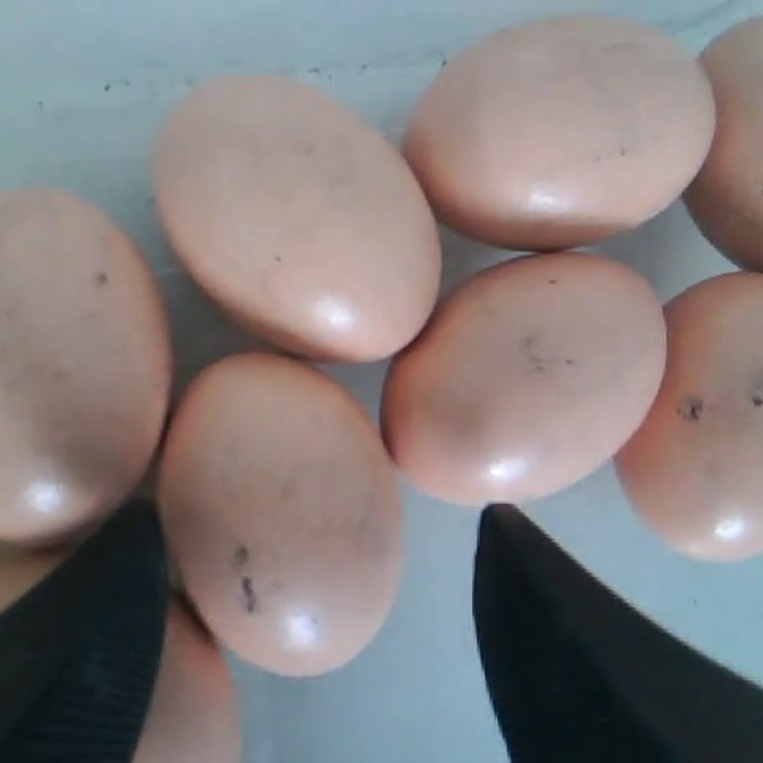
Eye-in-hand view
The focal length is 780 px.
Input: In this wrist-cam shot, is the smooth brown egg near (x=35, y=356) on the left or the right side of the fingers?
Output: The smooth brown egg near (x=35, y=356)? left.
